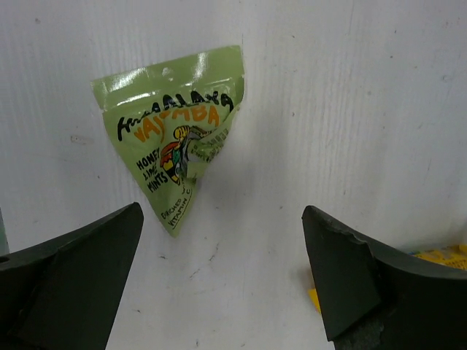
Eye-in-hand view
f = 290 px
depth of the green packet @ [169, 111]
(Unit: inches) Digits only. 6.2
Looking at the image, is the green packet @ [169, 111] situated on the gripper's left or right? left
